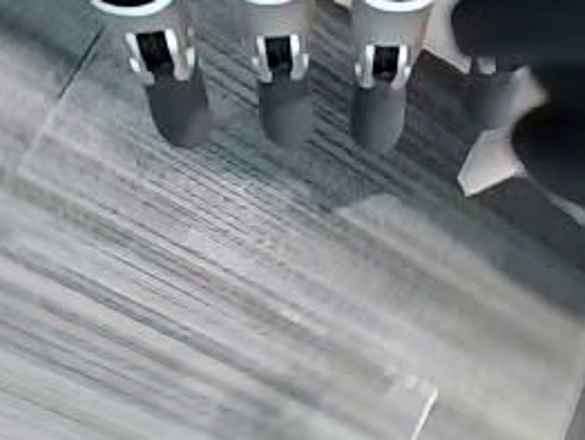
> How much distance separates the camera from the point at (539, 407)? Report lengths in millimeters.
The point at (539, 407) has a depth from the camera of 706 millimeters.
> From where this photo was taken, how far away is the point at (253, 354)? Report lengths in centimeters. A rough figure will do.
In this image, the depth of the point at (253, 354) is roughly 62 centimeters.
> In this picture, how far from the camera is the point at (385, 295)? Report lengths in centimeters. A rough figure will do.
The point at (385, 295) lies at roughly 65 centimeters from the camera.
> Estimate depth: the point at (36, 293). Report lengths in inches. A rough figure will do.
The distance between the lens and the point at (36, 293) is 22 inches.
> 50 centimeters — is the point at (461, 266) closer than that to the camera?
no
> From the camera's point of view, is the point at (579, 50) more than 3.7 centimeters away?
yes
